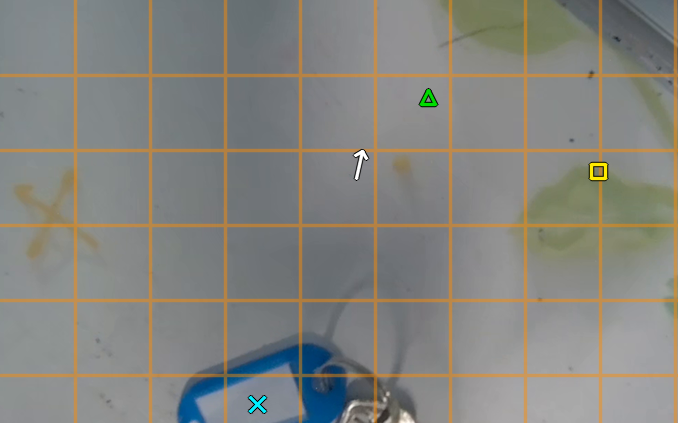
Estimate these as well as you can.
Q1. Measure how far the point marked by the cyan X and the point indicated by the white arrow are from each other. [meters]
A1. 0.070 meters

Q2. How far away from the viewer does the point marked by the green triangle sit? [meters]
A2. 0.118 meters

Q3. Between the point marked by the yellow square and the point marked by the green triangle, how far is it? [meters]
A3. 0.046 meters

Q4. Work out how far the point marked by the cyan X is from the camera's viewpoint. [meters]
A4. 0.128 meters

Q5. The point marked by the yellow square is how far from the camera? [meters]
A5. 0.111 meters

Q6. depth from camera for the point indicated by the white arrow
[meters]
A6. 0.121 meters

